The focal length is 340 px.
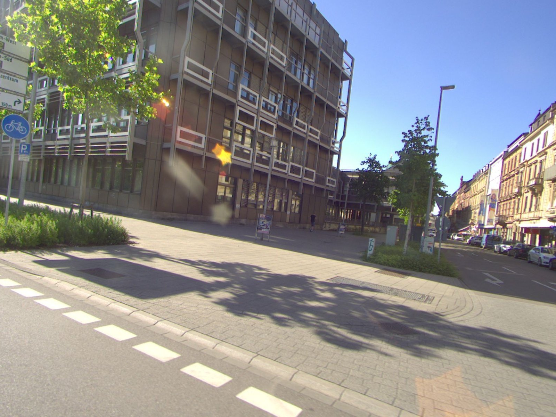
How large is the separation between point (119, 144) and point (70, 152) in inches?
197

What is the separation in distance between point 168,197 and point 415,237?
58.3 feet

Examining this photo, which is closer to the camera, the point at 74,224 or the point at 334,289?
the point at 334,289

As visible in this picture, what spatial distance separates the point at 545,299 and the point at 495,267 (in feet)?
33.8

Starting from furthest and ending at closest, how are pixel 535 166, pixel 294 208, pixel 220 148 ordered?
pixel 535 166 → pixel 294 208 → pixel 220 148

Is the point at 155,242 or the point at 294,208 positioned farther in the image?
the point at 294,208

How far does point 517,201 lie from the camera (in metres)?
50.6

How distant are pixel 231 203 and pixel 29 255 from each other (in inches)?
763

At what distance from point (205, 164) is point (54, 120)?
15302 millimetres

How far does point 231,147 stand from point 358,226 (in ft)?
95.0

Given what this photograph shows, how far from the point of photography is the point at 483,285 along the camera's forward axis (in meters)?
12.2

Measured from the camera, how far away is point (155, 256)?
916 cm

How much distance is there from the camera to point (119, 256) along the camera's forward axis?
28.2ft

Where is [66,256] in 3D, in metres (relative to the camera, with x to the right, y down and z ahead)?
(-5.01, 1.11, 7.87)

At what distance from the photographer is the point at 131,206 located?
20.9 m

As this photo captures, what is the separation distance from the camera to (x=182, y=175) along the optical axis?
22003 mm

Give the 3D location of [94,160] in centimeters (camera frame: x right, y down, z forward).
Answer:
(-1317, -331, 2403)

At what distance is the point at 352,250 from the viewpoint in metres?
18.8

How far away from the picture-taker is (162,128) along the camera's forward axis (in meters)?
20.5

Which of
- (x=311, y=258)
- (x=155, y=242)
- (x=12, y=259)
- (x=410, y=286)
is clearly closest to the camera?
(x=12, y=259)

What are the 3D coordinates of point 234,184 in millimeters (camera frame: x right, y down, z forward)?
(-3434, -1826, 26452)

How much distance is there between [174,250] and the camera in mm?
10588

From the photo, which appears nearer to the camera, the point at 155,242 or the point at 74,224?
the point at 74,224
